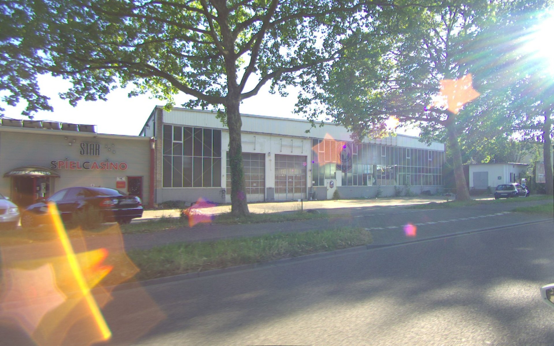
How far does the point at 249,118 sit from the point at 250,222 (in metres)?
18.7

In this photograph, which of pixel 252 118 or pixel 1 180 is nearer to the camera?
pixel 1 180

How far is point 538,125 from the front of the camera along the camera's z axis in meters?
25.4

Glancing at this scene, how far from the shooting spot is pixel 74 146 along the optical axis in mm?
19638

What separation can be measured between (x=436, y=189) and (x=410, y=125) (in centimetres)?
1795

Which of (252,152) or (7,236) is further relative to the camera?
(252,152)

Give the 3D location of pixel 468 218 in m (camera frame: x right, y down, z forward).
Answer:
(7.57, 1.66, 11.34)

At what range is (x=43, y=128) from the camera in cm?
1842

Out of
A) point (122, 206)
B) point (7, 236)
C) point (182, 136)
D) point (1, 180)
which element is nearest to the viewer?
point (7, 236)

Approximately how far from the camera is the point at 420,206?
15.2m

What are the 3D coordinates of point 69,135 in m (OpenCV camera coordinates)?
(-14.42, -2.63, 19.53)

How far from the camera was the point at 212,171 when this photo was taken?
81.0ft

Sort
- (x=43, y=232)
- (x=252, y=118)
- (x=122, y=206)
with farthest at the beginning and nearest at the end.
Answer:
(x=252, y=118) > (x=122, y=206) > (x=43, y=232)

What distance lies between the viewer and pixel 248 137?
26641 mm

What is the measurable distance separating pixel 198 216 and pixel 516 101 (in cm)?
2507

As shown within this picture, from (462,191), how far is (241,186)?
588 inches

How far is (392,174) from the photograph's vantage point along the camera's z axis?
3740 cm

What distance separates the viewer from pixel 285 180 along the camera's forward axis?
29.0m

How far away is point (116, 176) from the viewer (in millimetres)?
20884

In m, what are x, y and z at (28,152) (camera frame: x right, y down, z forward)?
(-16.24, -1.42, 18.39)

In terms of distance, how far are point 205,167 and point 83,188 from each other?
875 centimetres

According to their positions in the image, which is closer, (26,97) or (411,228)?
(411,228)

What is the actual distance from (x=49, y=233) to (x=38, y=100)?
559 cm
